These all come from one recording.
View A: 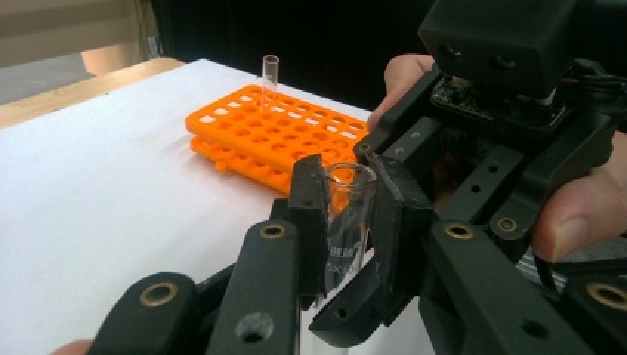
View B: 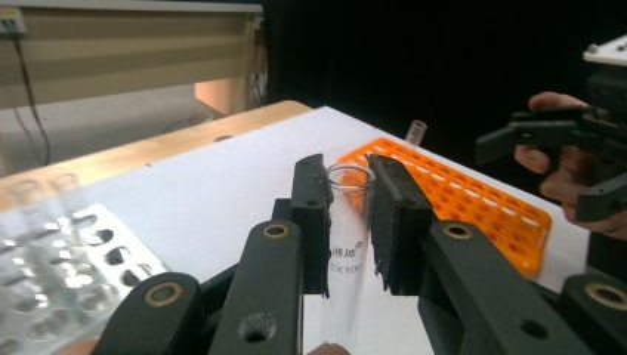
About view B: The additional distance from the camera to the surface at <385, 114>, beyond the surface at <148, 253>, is 1101mm.
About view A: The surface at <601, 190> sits 107mm from the camera.
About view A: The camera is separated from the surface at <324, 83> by 1191mm.
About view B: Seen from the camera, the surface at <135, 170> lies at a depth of 418mm.
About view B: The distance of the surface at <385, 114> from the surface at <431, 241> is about 1306mm.
